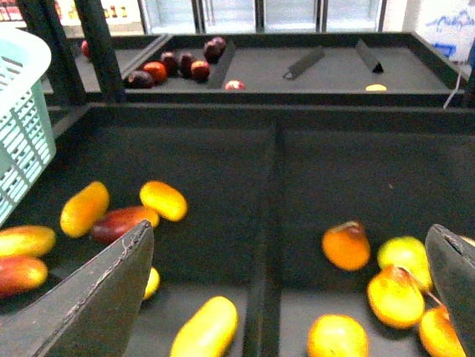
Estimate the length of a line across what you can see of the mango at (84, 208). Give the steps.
True size ≈ 12.2 cm
Opposite edges: (64, 232), (104, 186)
Size in the image = √((104 − 64)² + (232 − 186)²) = 61 px
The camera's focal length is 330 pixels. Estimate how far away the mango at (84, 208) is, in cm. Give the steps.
Distance = focal length × true size ÷ size in the image = 330 × 12.2 ÷ 61 = 66.0 cm
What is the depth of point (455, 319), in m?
0.088
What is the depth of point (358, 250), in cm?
55.6
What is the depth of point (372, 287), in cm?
49.4
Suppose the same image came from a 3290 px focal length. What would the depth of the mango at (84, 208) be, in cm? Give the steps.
Distance = focal length × true size ÷ size in the image = 3290 × 12.2 ÷ 61 = 658.0 cm
